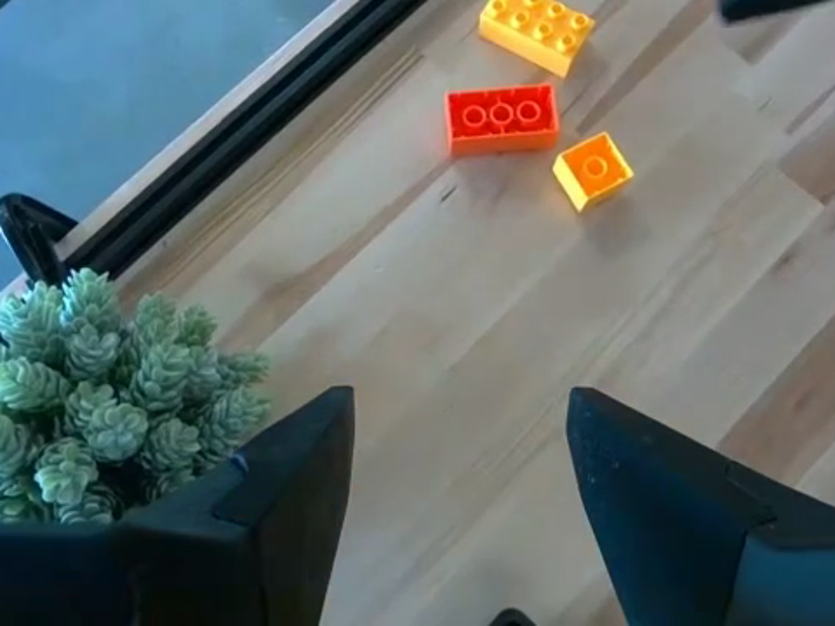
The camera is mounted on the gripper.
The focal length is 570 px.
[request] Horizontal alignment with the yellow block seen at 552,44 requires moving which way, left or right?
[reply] I'd say right.
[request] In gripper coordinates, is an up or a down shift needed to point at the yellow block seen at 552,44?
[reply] In the gripper's own frame, pointing straight at the yellow block seen at 552,44 requires the gripper to move up.
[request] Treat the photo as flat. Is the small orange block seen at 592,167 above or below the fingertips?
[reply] In the photo, the small orange block seen at 592,167 is above the fingertips.
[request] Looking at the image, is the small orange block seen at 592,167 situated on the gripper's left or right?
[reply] It's right for the small orange block seen at 592,167.
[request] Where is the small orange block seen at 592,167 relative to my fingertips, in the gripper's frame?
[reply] Using the gripper's own axes, the move from the fingertips to the small orange block seen at 592,167 is 9.0 cm to the right, 2.6 cm up and 24.2 cm forward.
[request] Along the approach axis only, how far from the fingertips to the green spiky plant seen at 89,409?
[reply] It's 8.3 cm.
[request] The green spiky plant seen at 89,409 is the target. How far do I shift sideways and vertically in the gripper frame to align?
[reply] In gripper coordinates, pointing the fingers straight at the green spiky plant seen at 89,409 calls for a shift of 13.0 cm to the left and 4.5 cm down.
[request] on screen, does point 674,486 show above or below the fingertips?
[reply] In the photo, point 674,486 is below the fingertips.
